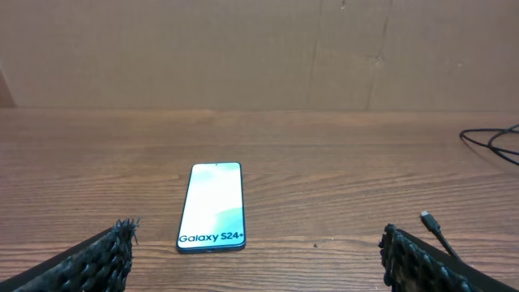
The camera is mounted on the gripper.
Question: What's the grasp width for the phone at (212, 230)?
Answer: ~7.3 cm

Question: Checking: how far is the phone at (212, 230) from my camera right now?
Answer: ~29.8 cm

